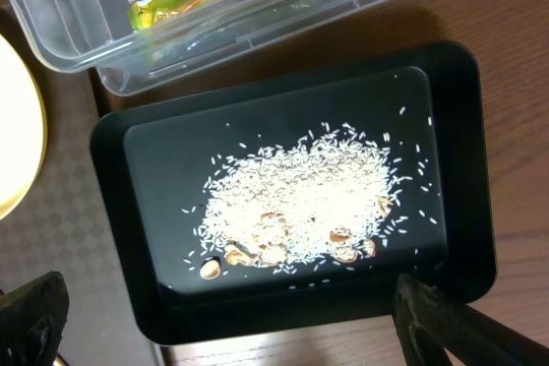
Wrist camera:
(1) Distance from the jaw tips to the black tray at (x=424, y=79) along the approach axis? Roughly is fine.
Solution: The black tray at (x=424, y=79) lies ahead of the gripper tips, along the gripper axis, by 19 cm.
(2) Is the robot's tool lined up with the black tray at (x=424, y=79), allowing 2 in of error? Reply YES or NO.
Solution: NO.
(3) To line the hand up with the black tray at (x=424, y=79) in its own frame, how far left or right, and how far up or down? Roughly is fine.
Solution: In the gripper's frame, pointing the fingers straight at the black tray at (x=424, y=79) calls for a shift of 15 cm to the right and 4 cm up.
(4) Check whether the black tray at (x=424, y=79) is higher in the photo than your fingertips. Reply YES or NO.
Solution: YES.
